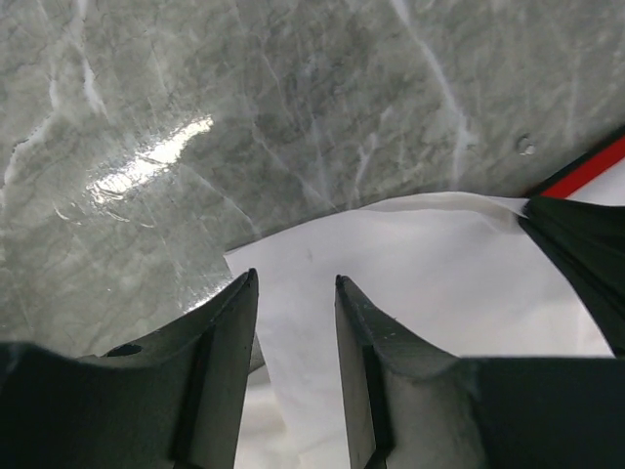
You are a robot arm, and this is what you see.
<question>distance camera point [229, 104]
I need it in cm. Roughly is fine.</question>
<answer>18 centimeters.</answer>
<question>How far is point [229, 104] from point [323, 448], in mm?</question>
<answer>226 millimeters.</answer>
